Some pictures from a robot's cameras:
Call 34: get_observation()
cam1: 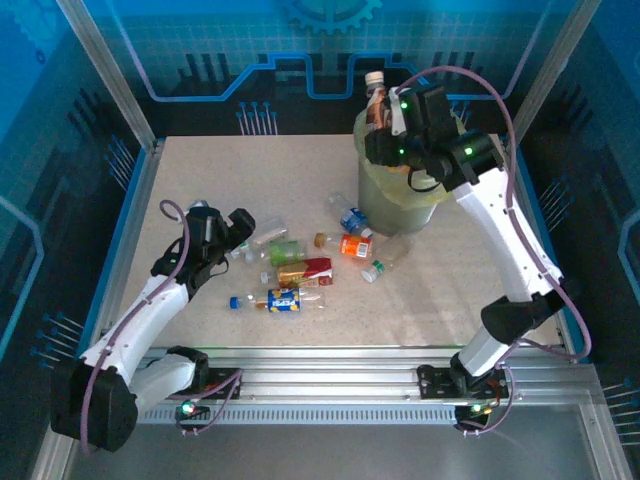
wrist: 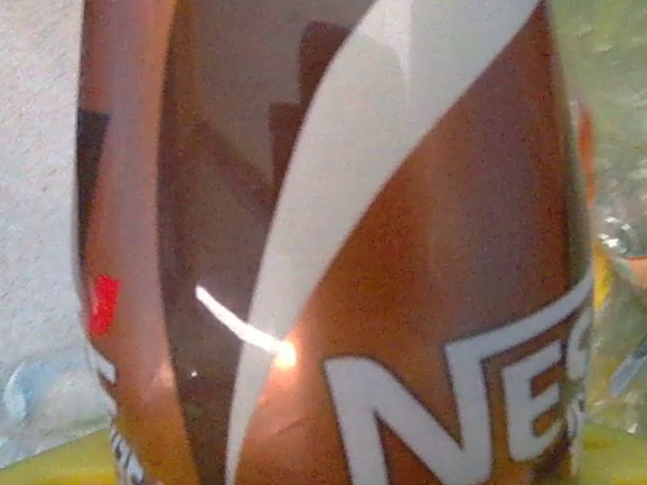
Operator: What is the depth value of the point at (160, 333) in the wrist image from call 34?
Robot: About 57 mm from the camera.
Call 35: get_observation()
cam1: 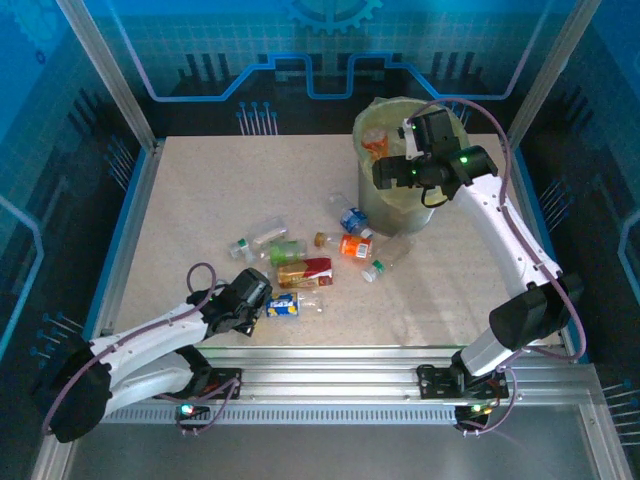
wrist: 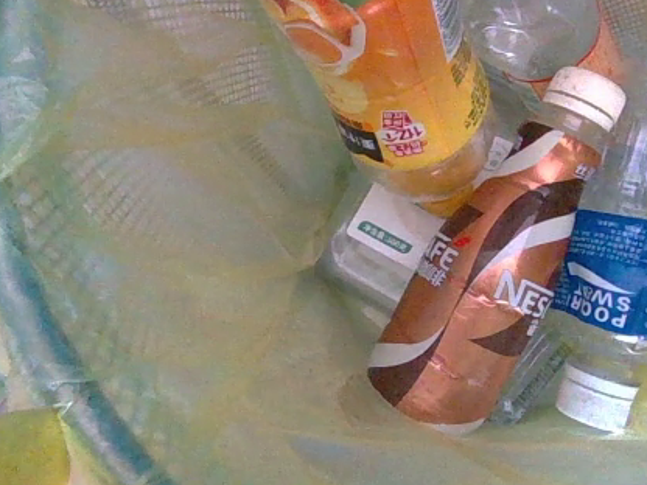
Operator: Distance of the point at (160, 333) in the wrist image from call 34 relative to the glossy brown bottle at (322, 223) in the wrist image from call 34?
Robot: That's roughly 18 mm.
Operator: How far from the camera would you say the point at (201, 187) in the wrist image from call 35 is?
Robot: Roughly 183 mm.
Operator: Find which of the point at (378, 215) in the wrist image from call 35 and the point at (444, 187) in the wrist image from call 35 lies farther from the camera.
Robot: The point at (378, 215) in the wrist image from call 35.
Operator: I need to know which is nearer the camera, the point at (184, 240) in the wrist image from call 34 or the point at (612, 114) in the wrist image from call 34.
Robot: The point at (184, 240) in the wrist image from call 34 is closest.
